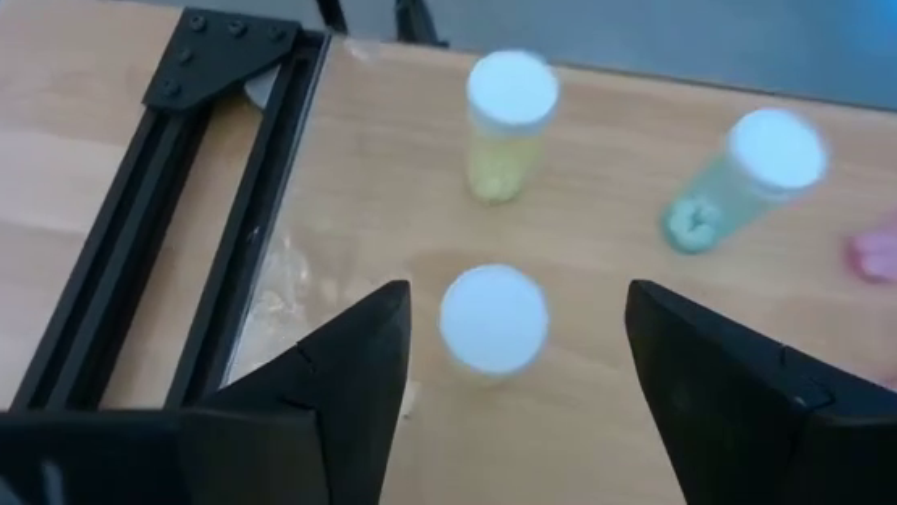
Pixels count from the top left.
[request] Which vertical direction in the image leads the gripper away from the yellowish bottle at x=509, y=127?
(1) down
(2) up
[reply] 1
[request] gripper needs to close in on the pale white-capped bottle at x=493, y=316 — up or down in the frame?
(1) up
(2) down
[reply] 2
